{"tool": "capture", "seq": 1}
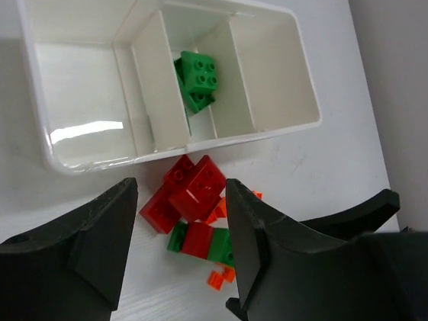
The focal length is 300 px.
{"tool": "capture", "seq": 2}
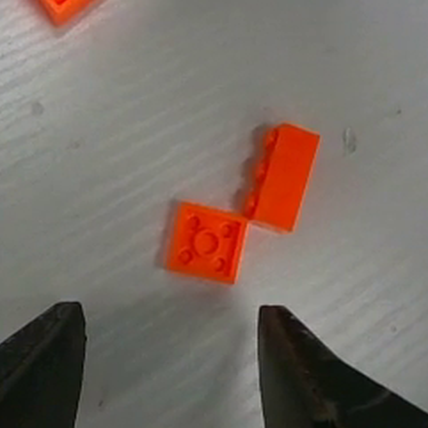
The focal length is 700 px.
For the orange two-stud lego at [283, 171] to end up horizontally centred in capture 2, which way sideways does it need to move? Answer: Left.
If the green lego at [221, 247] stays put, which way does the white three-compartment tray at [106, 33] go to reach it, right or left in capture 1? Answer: Right.
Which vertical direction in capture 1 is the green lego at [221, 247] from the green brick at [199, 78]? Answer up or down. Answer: Down.
